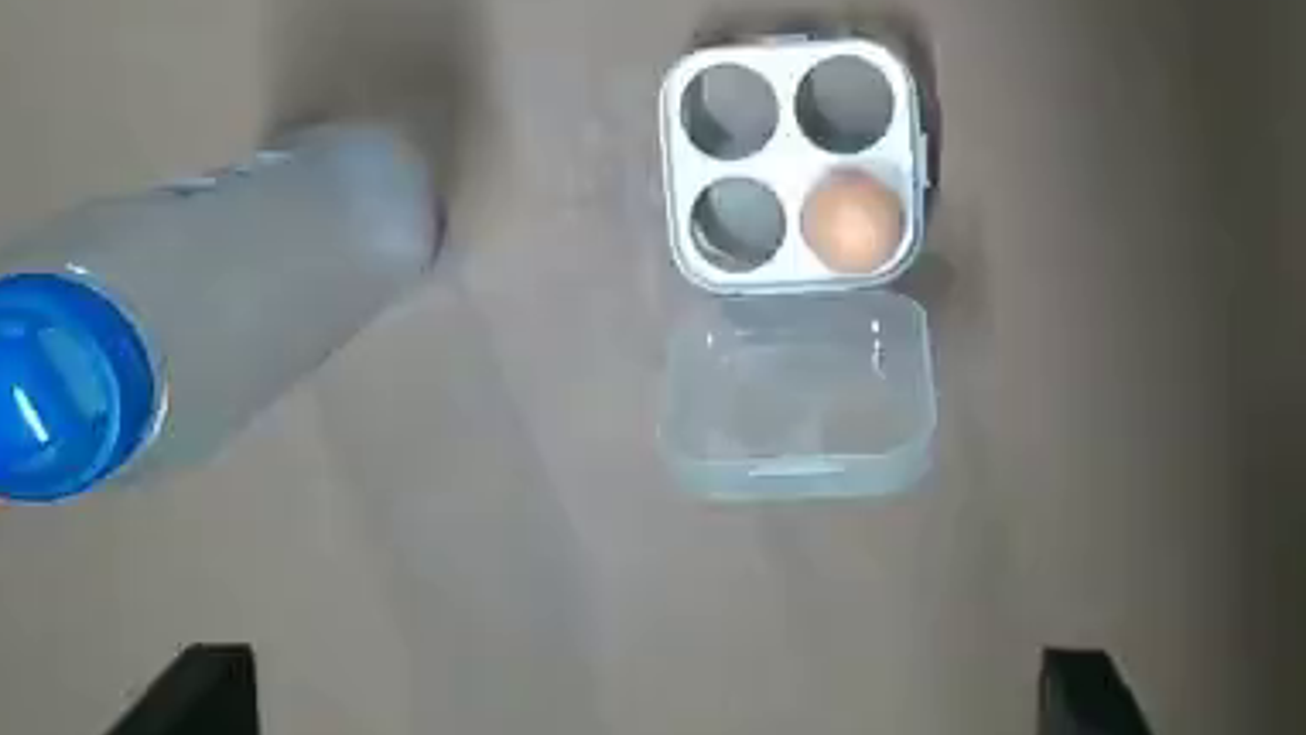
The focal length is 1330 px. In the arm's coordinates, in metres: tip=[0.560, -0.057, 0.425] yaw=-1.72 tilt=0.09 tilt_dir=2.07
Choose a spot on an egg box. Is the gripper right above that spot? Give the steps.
Egg box: at (798, 162)
Going straight down, the gripper lands at: (796, 184)
Offset right in the image ~ 0.001 m
Offset up in the image ~ 0.009 m
Image right, in the arm's axes = (cos(yaw), sin(yaw)) = (cos(-1.72), sin(-1.72)) = (-0.149, -0.989)
Image up, in the arm's axes = (-sin(yaw), cos(yaw)) = (0.989, -0.149)
Move = offset right * image right + offset up * image up = 0.001 * (-0.149, -0.989) + 0.009 * (0.989, -0.149) = (0.009, -0.002) m
Target = tip + move = (0.560, -0.057) + (0.009, -0.002) = (0.569, -0.059) m
Distance to move = sqrt(0.009**2 + (-0.002)**2) = 0.009 m
Lined up (within 0.02 m)? 0.009 < 0.02, so yes
